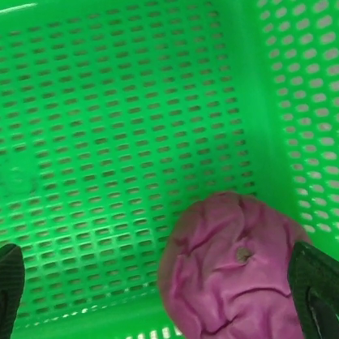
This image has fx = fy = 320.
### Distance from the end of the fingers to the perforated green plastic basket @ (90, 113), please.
Around 0.112 m

